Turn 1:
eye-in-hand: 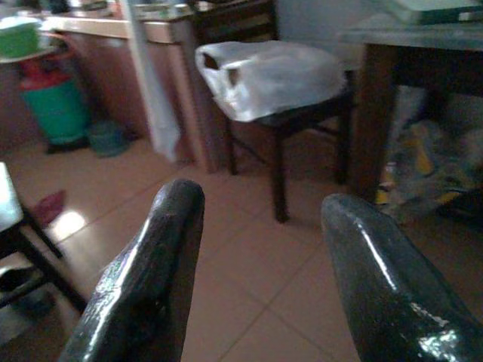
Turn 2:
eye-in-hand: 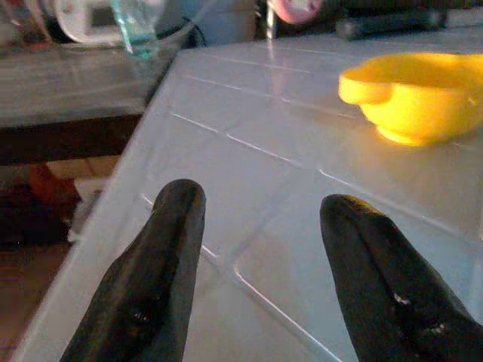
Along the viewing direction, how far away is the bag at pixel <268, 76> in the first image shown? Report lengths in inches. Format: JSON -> {"value_in": 36.1}
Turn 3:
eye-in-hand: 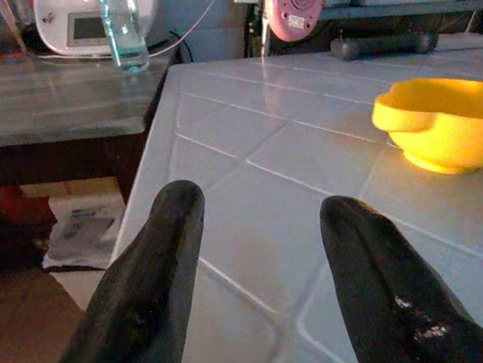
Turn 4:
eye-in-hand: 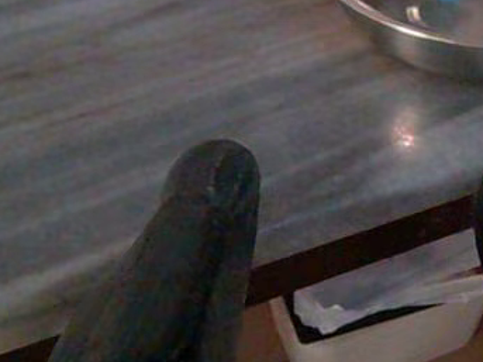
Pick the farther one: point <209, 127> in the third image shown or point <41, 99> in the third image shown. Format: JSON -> {"value": "point <41, 99> in the third image shown"}
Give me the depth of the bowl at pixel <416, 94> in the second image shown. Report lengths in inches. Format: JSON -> {"value_in": 8.0}
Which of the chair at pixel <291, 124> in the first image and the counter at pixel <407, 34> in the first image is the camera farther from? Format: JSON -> {"value": "chair"}
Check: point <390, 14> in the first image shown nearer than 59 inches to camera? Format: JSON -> {"value": true}
